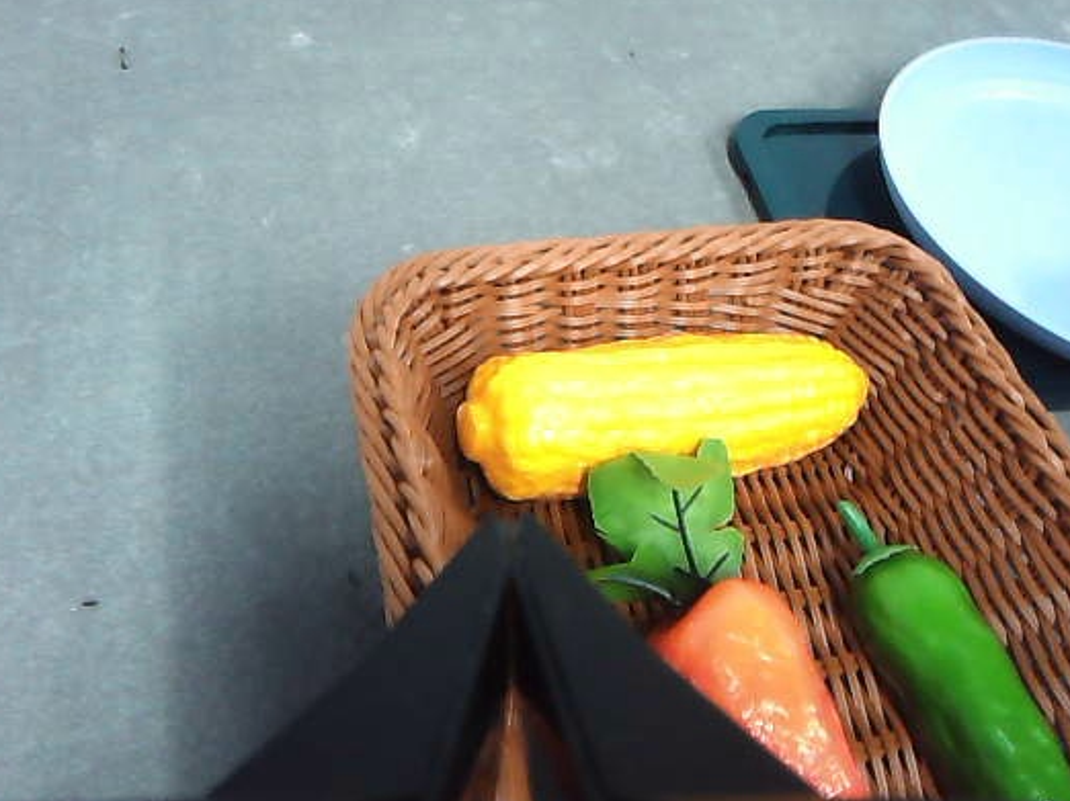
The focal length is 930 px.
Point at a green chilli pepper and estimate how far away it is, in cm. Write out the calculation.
Position in the image: (984, 736)
Opposite edges: (895, 688), (994, 635)
Size in the image = √((994 − 895)² + (688 − 635)²) = 112 px
Physical size ≈ 3.1 cm
Depth = focal length × physical size ÷ size in the image = 930 × 3.1 ÷ 112 = 25.7 cm
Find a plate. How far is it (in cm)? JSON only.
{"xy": [1017, 140], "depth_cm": 45.9}
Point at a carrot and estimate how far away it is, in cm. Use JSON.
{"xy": [738, 644], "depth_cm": 23.3}
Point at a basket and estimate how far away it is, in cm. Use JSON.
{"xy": [954, 459], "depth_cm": 29.2}
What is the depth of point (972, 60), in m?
0.461
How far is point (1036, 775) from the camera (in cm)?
23.2
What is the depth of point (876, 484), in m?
0.311
